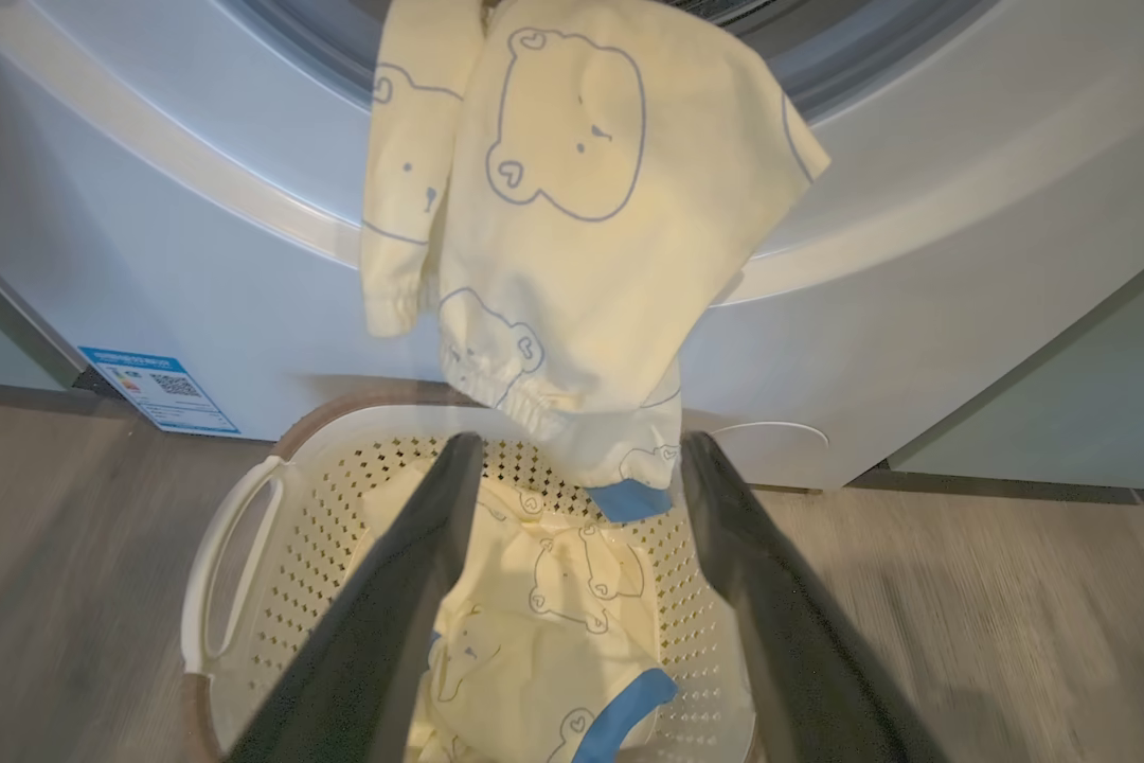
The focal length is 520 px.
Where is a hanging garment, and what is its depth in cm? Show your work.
Location: (566, 212)
Endpoints: (368, 136), (718, 298)
Apparent span = √((718 - 368)² + (298 - 136)²) = 386 px
Real span ≈ 14.3 cm
Depth = focal length · real span / apparent span = 520 · 14.3 / 386 = 19.3 cm
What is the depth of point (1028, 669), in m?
0.439
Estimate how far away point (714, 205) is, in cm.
19.8
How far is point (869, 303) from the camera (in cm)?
26.4
